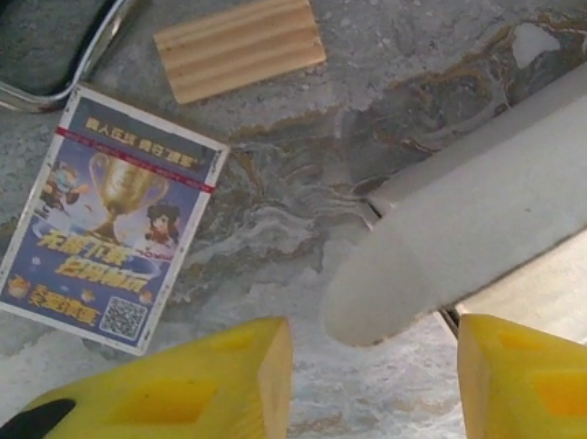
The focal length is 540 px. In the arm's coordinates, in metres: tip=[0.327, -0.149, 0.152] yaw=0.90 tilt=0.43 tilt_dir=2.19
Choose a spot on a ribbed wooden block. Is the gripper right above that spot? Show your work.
Ribbed wooden block: pixel (238, 44)
Going straight down, the gripper lands at: (331, 215)
Gap right in the picture ~ -0.036 m
Gap up in the picture ~ 0.068 m
Picture right, in the arm's axes = (cos(yaw), sin(yaw)) = (cos(0.90), sin(0.90)) = (0.622, 0.783)
Picture up, in the arm's axes = (-sin(yaw), cos(yaw)) = (-0.783, 0.622)
Move = gap right * picture right + gap up * picture up = -0.036 * (0.622, 0.783) + 0.068 * (-0.783, 0.622) = (-0.076, 0.014) m
New position = tip + move = (0.327, -0.149) + (-0.076, 0.014) = (0.251, -0.135) m
Distance to move = sqrt((-0.076)**2 + 0.014**2) = 0.077 m
Lined up (within 0.02 m)? 0.077 >= 0.02, so no
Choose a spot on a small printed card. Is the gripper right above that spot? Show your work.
Small printed card: pixel (112, 219)
Going straight down, the gripper lands at: (331, 215)
Gap right in the picture ~ -0.083 m
Gap up in the picture ~ 0.003 m
Picture right, in the arm's axes = (cos(yaw), sin(yaw)) = (cos(0.90), sin(0.90)) = (0.622, 0.783)
Picture up, in the arm's axes = (-sin(yaw), cos(yaw)) = (-0.783, 0.622)
Move = gap right * picture right + gap up * picture up = -0.083 * (0.622, 0.783) + 0.003 * (-0.783, 0.622) = (-0.054, -0.063) m
New position = tip + move = (0.327, -0.149) + (-0.054, -0.063) = (0.273, -0.212) m
Distance to move = sqrt((-0.054)**2 + (-0.063)**2) = 0.083 m
Lined up (within 0.02 m)? 0.083 >= 0.02, so no
